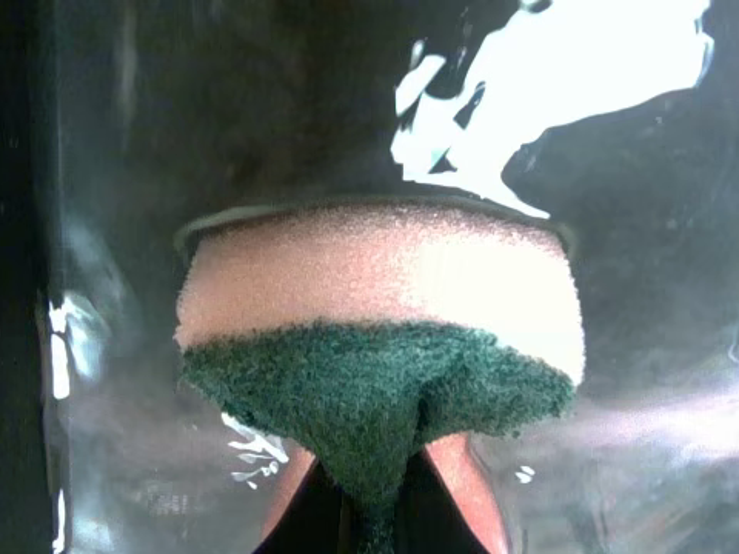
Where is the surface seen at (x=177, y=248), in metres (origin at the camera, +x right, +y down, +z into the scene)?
(-0.032, -0.005, 0.082)

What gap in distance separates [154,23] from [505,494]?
0.354 ft

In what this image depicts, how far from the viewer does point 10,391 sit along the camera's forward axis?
3.36 inches

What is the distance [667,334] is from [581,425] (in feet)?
0.080

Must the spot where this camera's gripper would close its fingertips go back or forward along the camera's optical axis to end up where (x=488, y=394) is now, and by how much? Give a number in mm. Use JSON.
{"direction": "back", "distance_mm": 22}

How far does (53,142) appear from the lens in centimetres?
7.4

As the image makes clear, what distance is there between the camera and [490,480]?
0.105m

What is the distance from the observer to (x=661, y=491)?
105 mm

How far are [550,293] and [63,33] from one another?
78mm

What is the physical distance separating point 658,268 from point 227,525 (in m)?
0.105

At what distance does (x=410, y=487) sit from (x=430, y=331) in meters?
0.023

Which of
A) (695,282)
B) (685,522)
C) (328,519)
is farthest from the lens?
(685,522)

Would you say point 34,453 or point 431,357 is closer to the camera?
point 431,357

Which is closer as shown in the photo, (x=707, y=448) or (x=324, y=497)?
(x=324, y=497)

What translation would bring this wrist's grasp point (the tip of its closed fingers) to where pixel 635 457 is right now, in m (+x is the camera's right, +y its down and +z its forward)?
(0.055, 0.003, 0.006)

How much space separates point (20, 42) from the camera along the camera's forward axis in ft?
0.217

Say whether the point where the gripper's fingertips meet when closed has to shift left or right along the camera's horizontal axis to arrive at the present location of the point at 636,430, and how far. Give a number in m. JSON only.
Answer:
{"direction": "right", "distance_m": 0.054}

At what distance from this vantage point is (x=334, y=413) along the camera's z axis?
6.9 cm

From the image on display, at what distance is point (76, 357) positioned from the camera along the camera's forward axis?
93 mm

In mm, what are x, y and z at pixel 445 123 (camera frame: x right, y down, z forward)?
(11, -22, 72)

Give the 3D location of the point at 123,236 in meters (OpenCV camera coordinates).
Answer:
(-0.040, -0.007, 0.082)

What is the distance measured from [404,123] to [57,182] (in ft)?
0.178

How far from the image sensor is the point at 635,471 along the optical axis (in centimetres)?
10.3

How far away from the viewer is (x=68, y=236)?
0.269 ft

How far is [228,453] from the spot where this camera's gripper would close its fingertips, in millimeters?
30

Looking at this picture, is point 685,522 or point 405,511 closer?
point 405,511

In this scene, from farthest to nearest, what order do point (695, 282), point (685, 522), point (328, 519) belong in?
1. point (685, 522)
2. point (695, 282)
3. point (328, 519)
